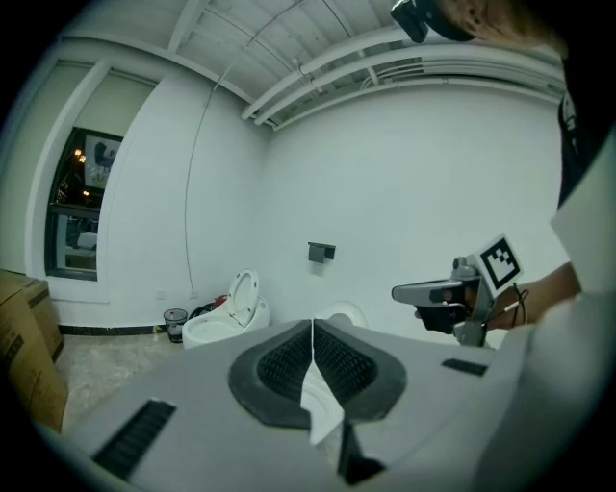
* **the surface at <304, 308> depth (from camera):** 1143 millimeters
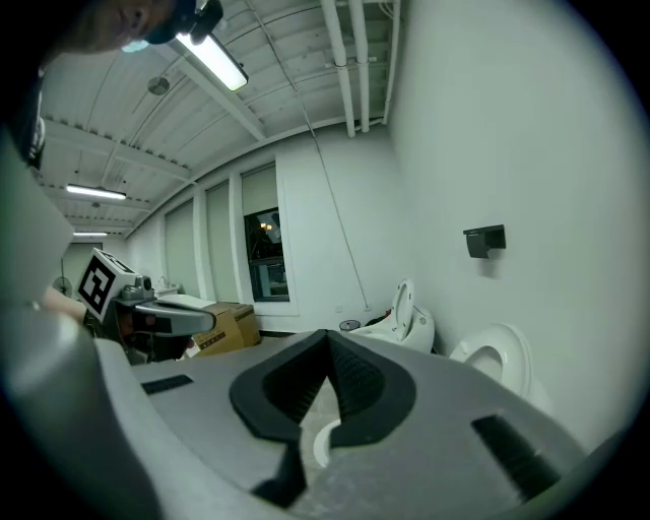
* **the surface at <248, 256> depth (from camera):** 2257 millimeters
